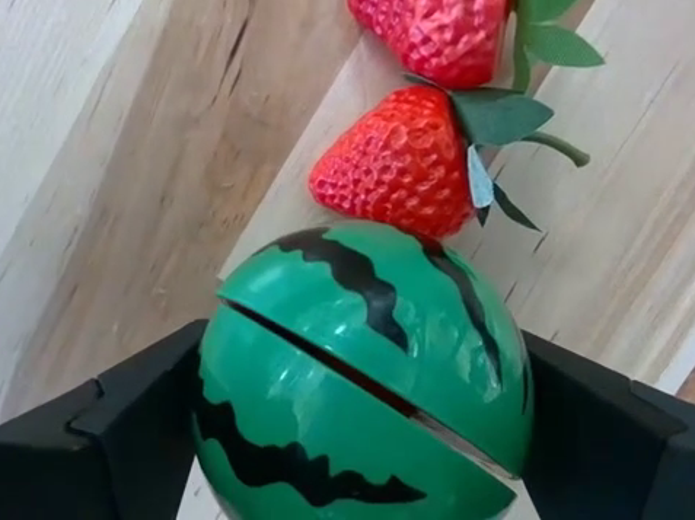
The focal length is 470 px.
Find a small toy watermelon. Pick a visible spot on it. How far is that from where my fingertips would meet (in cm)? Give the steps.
Where the fingertips would meet: pixel (357, 345), depth: about 11.0 cm
Small toy watermelon: pixel (363, 345), depth: about 6.6 cm
Forward = object depth - fingertip depth = 6.6 - 11.0 = -4.4 cm
Right of the fingertips: about -0.3 cm
Down from the fingertips: about -0.7 cm
Straight-line distance = sqrt(forward^2 + right^2 + down^2) = sqrt((-4.4)^2 + (-0.3)^2 + (-0.7)^2) = 4.5 cm
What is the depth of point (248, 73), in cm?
10.7
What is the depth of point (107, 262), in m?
0.110
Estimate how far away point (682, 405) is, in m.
0.067
